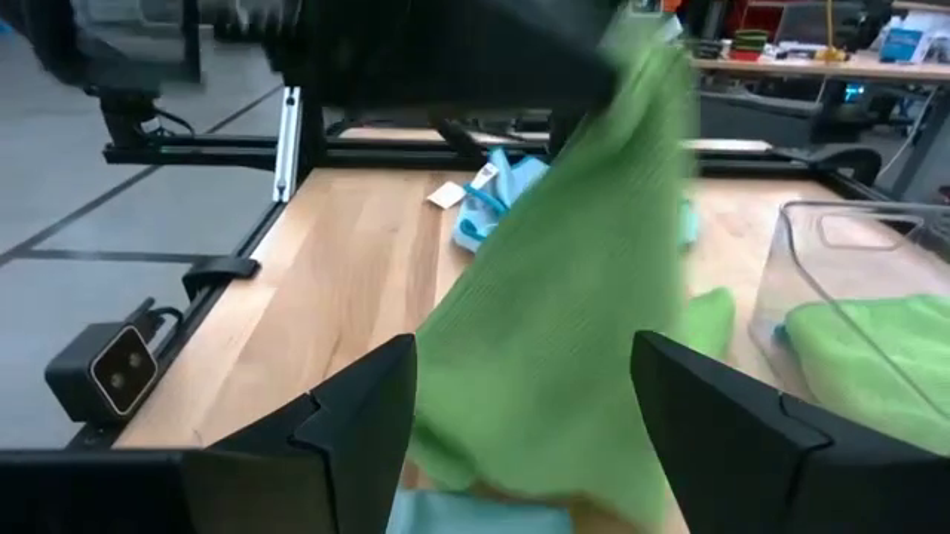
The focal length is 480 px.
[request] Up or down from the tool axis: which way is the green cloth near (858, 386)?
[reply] down
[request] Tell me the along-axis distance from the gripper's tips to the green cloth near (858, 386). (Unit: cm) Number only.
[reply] 14.9
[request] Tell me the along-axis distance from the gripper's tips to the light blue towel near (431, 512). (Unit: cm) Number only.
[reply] 9.3
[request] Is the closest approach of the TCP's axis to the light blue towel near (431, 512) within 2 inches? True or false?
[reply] False
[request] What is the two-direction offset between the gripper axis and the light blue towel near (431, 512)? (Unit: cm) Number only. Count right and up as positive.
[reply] -3.5, -15.1
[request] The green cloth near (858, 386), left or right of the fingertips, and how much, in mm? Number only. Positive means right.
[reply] 220
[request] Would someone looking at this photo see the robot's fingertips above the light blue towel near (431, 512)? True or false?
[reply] True
